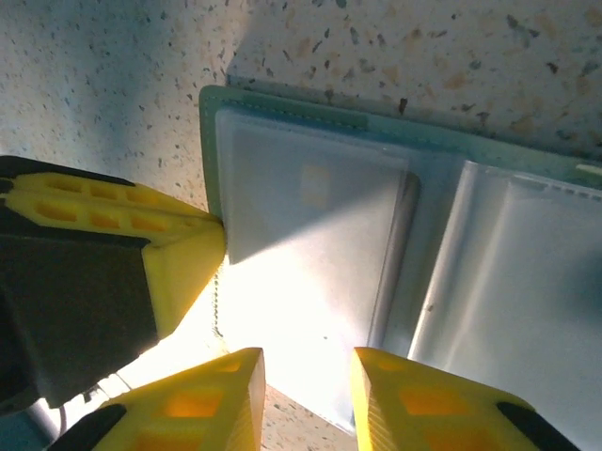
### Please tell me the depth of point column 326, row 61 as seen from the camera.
Approximately 9.3 cm.

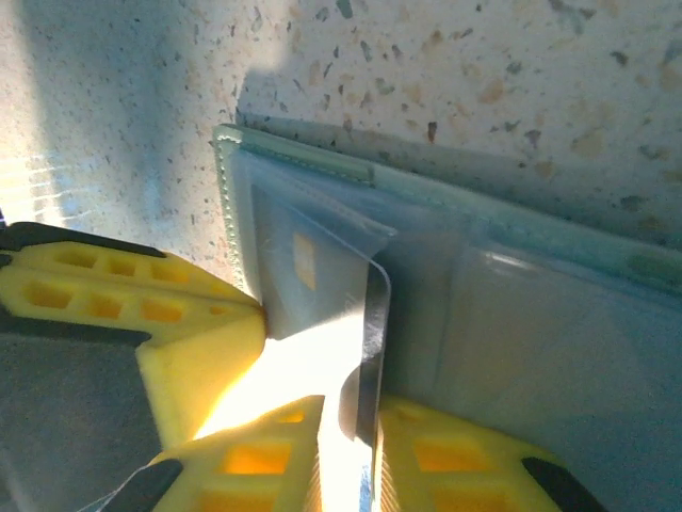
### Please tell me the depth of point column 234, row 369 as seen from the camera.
Approximately 11.1 cm.

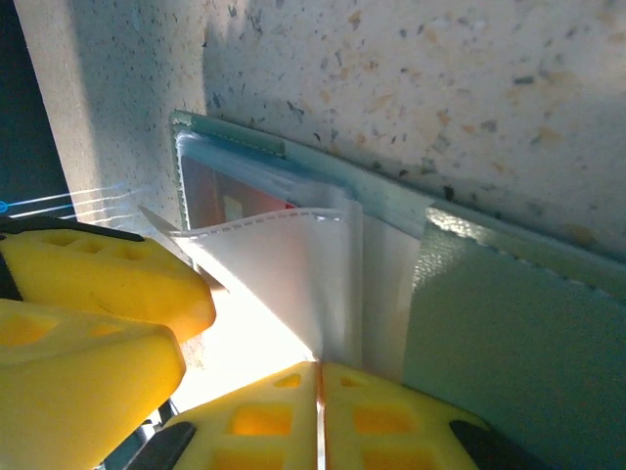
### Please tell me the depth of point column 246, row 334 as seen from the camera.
Approximately 14.2 cm.

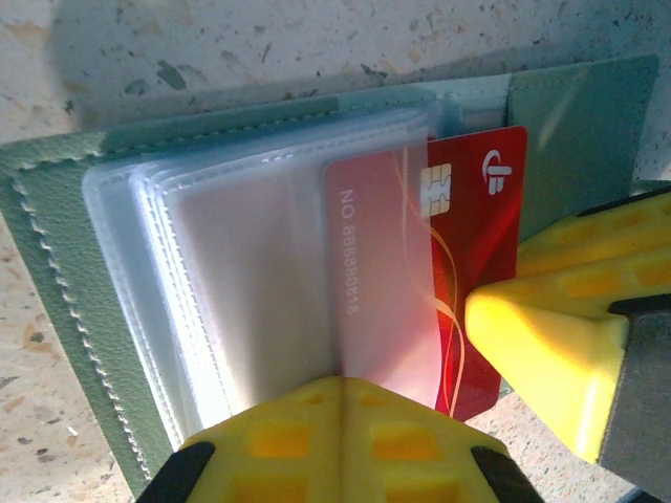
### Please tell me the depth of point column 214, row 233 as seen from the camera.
Approximately 6.6 cm.

